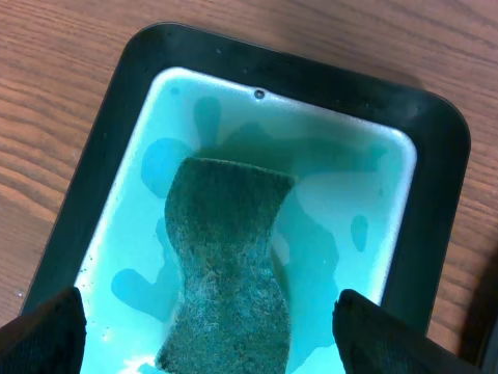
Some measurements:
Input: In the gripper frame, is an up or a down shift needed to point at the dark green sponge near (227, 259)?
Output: The gripper should go down.
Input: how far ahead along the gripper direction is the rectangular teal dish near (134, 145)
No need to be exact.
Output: Estimated 13 cm.
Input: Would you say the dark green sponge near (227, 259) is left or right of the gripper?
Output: Right, that's it.
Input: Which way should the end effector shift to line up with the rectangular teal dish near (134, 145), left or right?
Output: Confirmed: left.
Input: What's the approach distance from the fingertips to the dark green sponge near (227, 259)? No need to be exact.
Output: About 7 cm along the axis.
